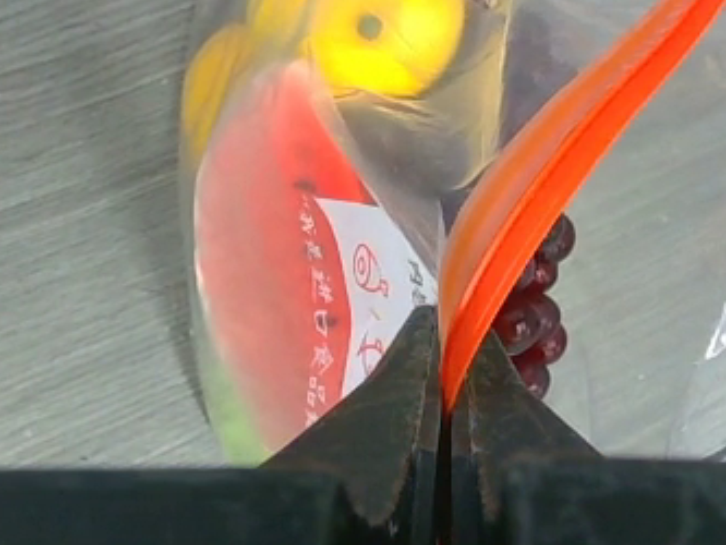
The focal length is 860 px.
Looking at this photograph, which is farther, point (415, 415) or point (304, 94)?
point (304, 94)

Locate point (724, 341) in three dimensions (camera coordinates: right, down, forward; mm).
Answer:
(182, 35, 416)

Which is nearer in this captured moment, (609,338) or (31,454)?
(31,454)

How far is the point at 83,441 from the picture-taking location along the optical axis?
35.1 centimetres

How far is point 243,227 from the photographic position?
0.845ft

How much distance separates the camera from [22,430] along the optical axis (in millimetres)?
345

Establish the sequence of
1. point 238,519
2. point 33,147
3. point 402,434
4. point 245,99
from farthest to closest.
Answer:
point 33,147 → point 245,99 → point 402,434 → point 238,519

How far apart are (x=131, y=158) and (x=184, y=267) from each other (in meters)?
0.047

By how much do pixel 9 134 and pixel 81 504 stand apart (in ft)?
1.040

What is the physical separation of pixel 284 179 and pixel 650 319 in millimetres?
240

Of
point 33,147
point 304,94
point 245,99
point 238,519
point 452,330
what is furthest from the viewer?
point 33,147

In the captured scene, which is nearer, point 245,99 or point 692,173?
point 245,99

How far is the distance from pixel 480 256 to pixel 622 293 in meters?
0.306

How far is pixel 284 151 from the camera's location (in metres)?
0.229

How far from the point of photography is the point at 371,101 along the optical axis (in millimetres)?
236

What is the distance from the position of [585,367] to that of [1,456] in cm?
25.0

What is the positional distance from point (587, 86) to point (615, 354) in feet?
1.008

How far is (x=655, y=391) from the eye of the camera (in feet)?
1.349

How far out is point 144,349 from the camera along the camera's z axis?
1.149 ft

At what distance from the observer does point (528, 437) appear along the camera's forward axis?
0.293 feet

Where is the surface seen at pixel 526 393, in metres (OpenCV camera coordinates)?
(0.020, 0.015, 0.103)

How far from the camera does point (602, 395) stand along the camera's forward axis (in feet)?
1.328

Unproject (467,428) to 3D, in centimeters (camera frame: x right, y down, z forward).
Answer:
(1.1, 1.7, 9.3)
